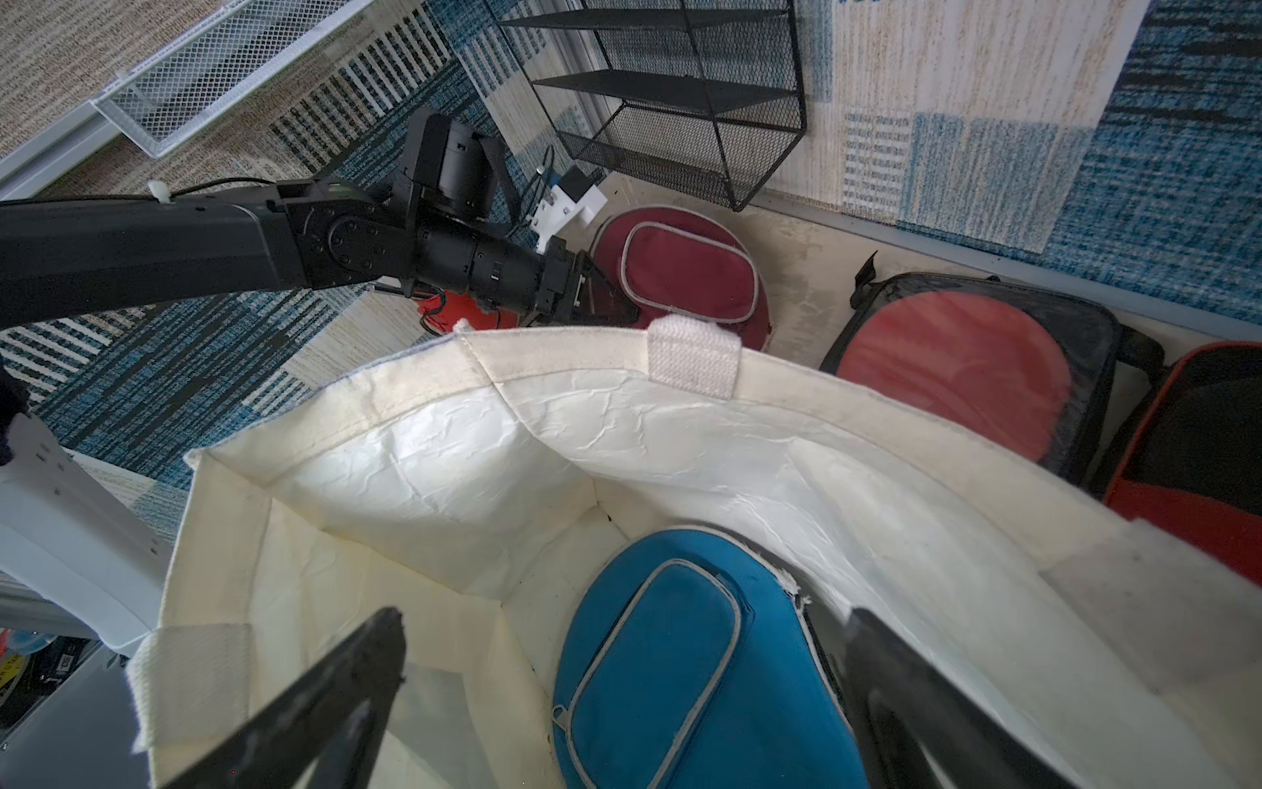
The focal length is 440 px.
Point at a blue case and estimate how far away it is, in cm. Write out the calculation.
Location: (681, 655)
Endpoints: (560, 659), (821, 659)
Span in pixels = 821 − 560 = 261 px
Actual span ≈ 19.3 cm
Depth = focal length × actual span ÷ span in pixels = 440 × 19.3 ÷ 261 = 32.5 cm
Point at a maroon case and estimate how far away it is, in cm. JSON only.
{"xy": [688, 274], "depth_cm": 48.6}
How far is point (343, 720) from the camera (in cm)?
7.3
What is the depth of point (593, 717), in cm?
32.0
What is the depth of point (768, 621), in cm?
30.1
